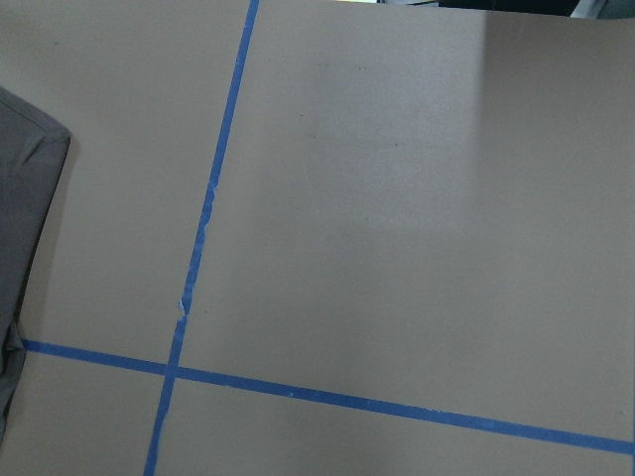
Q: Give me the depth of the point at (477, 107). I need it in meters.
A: Approx. 0.452 m.
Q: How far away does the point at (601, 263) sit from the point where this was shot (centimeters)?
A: Approx. 40.8 cm.
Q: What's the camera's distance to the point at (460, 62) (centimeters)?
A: Approx. 46.4 cm.
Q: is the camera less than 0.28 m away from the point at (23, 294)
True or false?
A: False.
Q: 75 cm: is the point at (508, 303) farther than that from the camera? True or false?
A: False.
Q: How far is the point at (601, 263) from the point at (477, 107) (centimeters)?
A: Approx. 18.4 cm.
